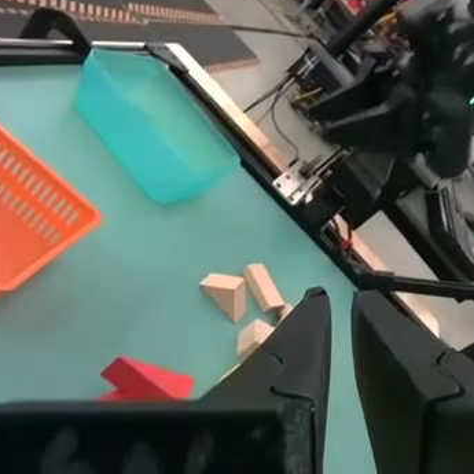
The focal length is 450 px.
The displacement from the fingertips to the red block at column 143, row 382 in the end-effector frame is 12.3 centimetres to the left, 15.2 centimetres down and 16.0 centimetres forward.
